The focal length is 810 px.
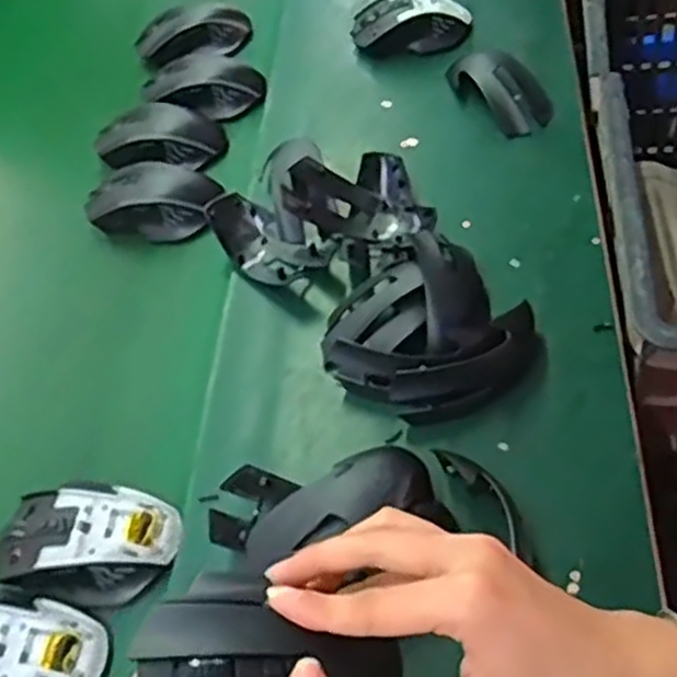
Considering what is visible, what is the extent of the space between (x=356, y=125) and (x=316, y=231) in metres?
0.143

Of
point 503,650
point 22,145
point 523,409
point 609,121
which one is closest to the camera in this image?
point 503,650

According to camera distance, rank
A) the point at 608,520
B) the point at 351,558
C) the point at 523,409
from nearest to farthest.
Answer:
the point at 351,558 → the point at 608,520 → the point at 523,409

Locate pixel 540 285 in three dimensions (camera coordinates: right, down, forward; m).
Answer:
(0.151, -0.040, 0.592)

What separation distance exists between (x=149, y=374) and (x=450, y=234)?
0.958 feet

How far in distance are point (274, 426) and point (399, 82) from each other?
0.377 m

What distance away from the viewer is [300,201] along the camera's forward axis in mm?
634

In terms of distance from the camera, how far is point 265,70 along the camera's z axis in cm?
81.3

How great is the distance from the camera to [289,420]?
57.5 centimetres

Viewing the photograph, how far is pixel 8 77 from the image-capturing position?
932 millimetres

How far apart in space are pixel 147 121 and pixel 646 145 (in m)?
0.563

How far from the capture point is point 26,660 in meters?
0.493

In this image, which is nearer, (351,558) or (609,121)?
(351,558)

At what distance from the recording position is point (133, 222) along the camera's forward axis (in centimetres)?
70.9

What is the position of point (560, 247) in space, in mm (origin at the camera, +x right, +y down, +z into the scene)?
(173, -72, 616)

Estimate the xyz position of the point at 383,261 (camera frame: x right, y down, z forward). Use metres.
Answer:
(0.036, -0.060, 0.628)

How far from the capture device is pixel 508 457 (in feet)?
1.709

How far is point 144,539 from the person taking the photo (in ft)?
1.755

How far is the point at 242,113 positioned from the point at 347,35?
0.137 m

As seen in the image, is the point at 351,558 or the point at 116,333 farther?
the point at 116,333

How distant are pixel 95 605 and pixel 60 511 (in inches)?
2.48

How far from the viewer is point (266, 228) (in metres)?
0.672
